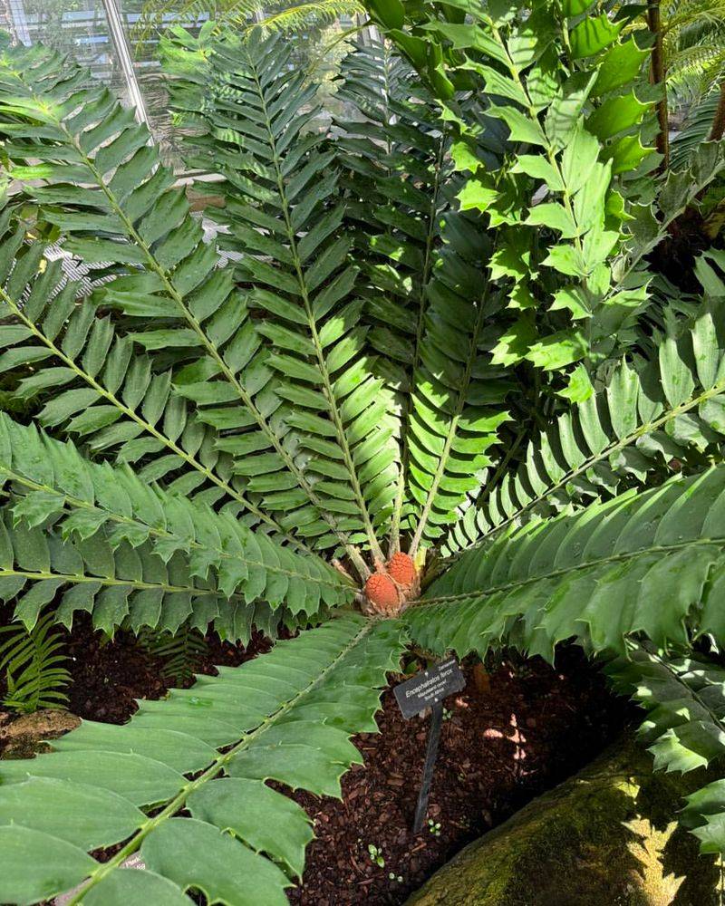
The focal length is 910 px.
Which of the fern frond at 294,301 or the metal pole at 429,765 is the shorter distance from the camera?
The metal pole.
